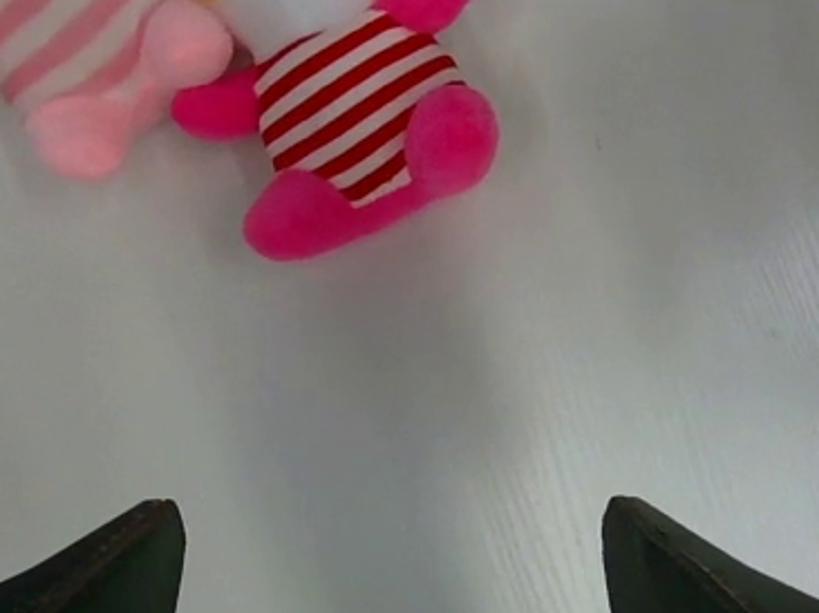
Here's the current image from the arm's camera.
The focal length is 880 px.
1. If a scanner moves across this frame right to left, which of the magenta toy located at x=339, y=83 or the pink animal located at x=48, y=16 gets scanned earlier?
The magenta toy
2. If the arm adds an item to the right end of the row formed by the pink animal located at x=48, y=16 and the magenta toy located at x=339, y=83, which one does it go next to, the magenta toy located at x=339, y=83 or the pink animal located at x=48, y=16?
The magenta toy
